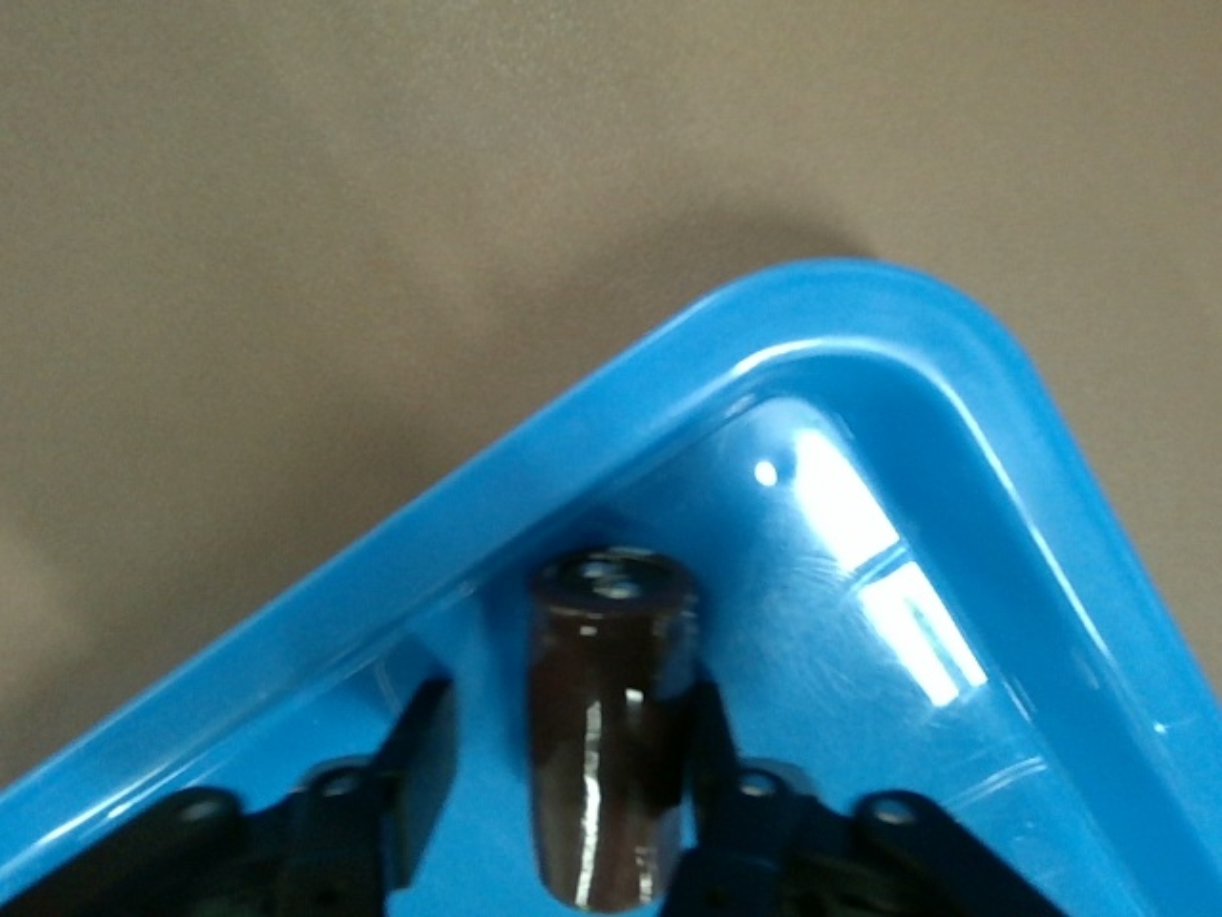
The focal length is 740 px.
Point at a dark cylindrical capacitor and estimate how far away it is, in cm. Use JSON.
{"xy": [613, 667], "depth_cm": 12.5}
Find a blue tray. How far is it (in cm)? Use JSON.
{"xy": [936, 619], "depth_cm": 14.9}
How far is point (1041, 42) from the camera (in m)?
0.123
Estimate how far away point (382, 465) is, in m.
0.142
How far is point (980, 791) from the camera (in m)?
0.160
